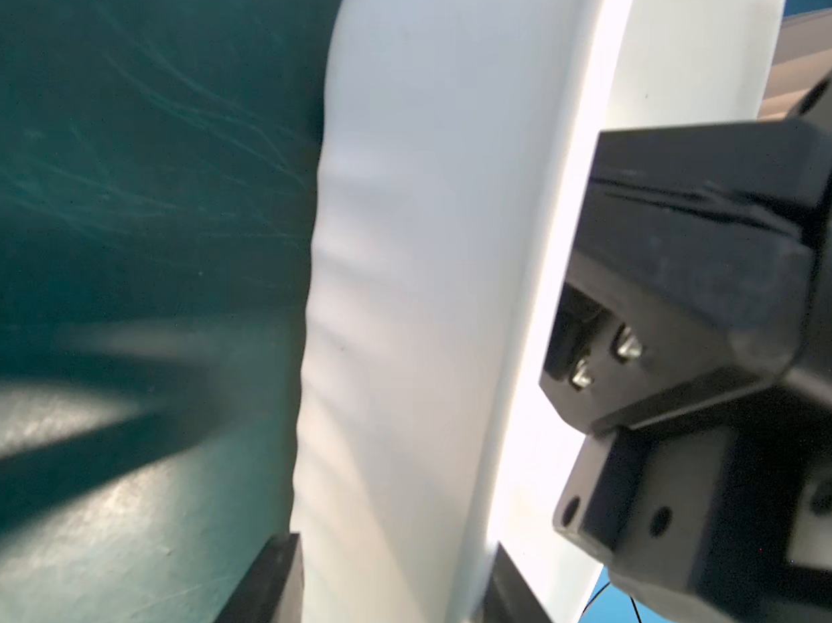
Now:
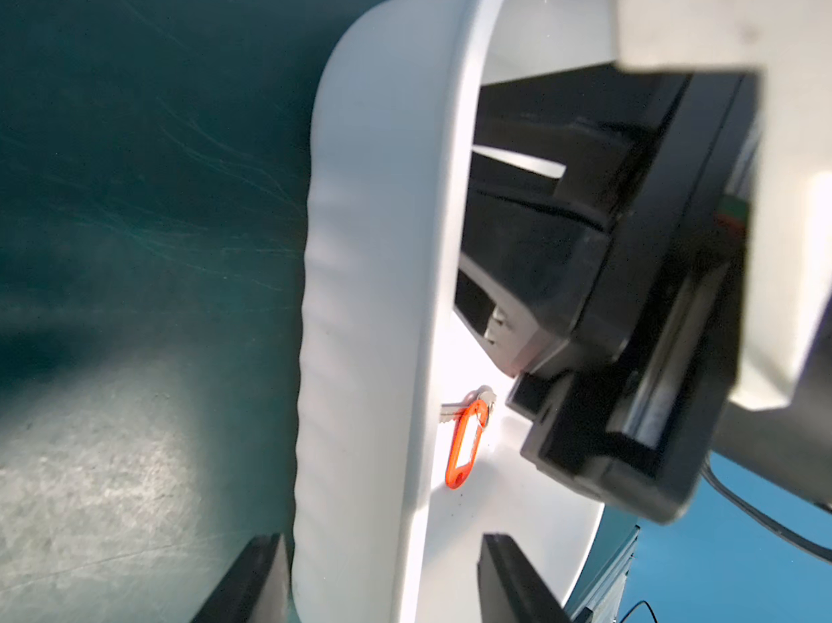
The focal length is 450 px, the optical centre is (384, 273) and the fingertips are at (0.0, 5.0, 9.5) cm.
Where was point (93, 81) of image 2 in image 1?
out of view
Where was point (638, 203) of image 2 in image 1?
out of view
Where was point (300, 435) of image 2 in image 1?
[298, 463]
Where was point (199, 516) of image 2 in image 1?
[165, 571]
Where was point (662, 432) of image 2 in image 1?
out of view
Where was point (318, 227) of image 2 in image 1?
[332, 208]
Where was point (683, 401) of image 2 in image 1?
out of view
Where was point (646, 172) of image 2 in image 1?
out of view
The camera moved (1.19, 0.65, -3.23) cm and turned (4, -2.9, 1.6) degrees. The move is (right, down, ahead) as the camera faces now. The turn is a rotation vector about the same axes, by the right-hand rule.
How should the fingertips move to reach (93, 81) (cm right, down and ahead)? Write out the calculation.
In image 1: out of view, so can't triangulate
Depth by eye ≈ 9.8 cm
Right of the camera ≈ -6.3 cm
Down from the camera ≈ -3.9 cm
From the fingertips = (right, down, depth) - fingertips = (-6.3, -3.9, 9.8) - (0.0, 5.0, 9.5) = (-6.3, -8.9, 0.3) cm
Between the fingers? no
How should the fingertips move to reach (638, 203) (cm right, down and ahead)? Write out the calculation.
In image 1: out of view, so can't triangulate
Depth by eye ≈ 8.3 cm
Right of the camera = (x - centre x) × depth / focal length = (638 - 384) × 8.3 / 450 = 4.7 cm
Down from the camera = (y - centre y) × depth / focal length = (203 - 273) × 8.3 / 450 = -1.3 cm
From the fingertips = (right, down, depth) - fingertips = (4.7, -1.3, 8.3) - (0.0, 5.0, 9.5) = (4.7, -6.3, -1.2) cm
Between the fingers? no
